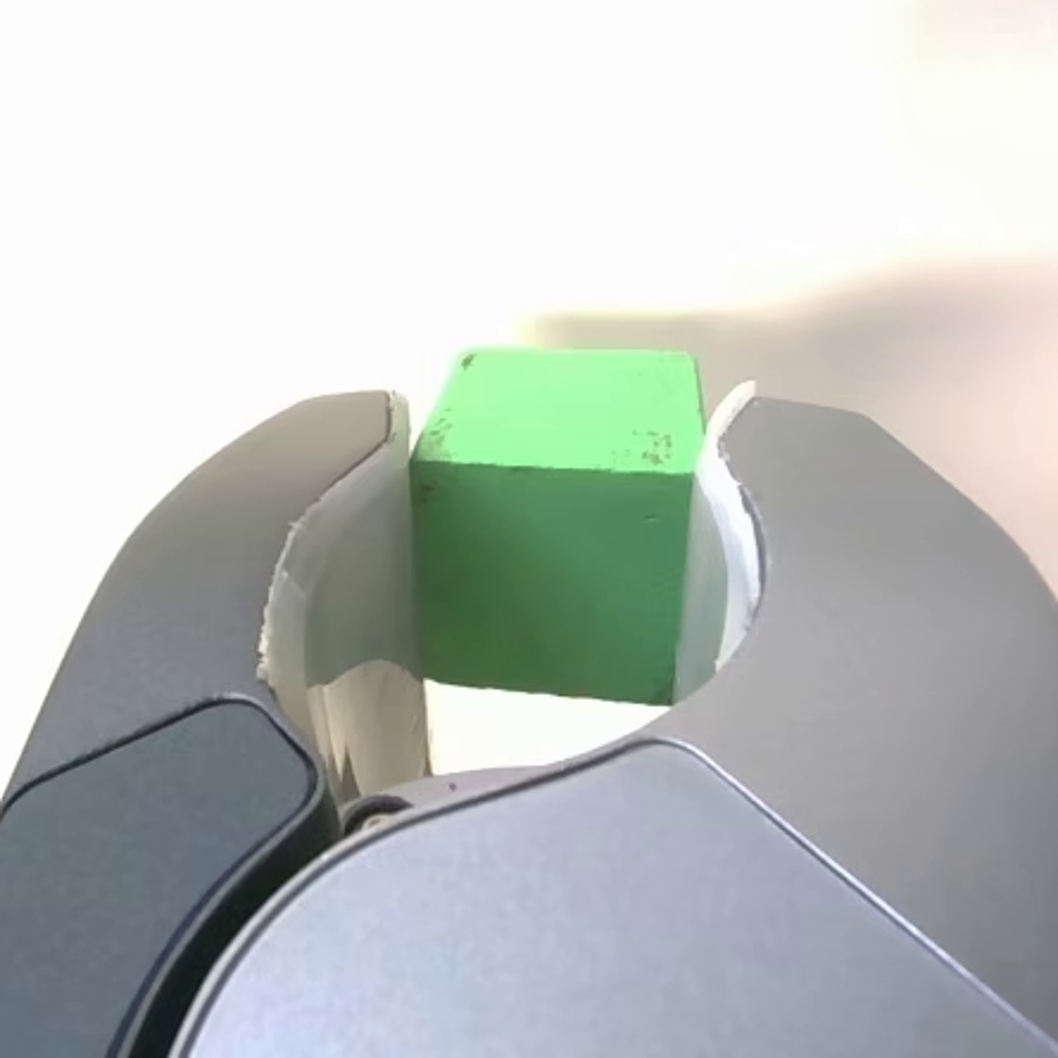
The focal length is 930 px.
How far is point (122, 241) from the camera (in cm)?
20.0
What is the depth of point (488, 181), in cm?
17.6
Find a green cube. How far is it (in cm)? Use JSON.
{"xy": [555, 457], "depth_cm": 11.2}
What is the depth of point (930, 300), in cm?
16.9
